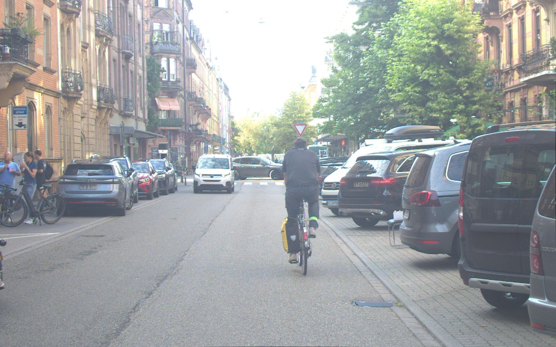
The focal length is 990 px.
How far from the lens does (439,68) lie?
43.3 meters

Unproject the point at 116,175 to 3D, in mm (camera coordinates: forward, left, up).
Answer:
(25956, 4171, -129)

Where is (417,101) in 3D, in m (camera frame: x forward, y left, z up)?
(45.65, -6.49, 3.14)

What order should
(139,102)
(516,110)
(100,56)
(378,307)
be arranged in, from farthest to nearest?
1. (139,102)
2. (100,56)
3. (516,110)
4. (378,307)

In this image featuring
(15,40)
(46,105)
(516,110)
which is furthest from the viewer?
(516,110)

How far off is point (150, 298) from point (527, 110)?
37.1 m

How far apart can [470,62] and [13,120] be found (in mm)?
20738

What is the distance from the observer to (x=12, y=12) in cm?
3129

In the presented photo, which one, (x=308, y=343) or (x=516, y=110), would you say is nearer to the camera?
(x=308, y=343)

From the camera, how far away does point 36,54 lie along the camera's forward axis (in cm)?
3059

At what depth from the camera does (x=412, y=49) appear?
44.8 metres

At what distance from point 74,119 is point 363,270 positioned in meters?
29.6

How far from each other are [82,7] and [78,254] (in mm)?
27143

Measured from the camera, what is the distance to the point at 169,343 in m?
8.28

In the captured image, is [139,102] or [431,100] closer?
[431,100]

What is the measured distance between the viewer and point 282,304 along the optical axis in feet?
34.9

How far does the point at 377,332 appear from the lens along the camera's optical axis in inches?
351

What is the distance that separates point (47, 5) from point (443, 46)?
1674cm

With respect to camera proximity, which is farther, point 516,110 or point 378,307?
point 516,110

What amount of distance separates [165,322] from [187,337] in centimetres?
88

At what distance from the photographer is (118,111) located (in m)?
51.1

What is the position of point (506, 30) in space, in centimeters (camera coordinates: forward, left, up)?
(4935, -1147, 692)

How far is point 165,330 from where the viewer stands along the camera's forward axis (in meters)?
8.98
